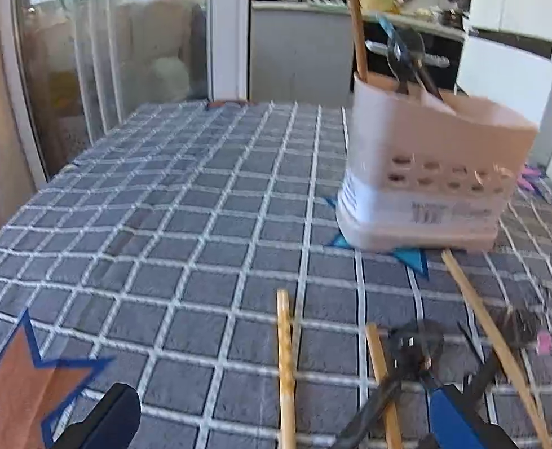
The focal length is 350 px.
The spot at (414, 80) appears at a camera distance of 26.5 cm.
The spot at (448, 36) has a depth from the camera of 155.1 cm.
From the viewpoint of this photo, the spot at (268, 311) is 22.6 cm away.
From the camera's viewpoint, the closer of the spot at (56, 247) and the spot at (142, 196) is the spot at (56, 247).
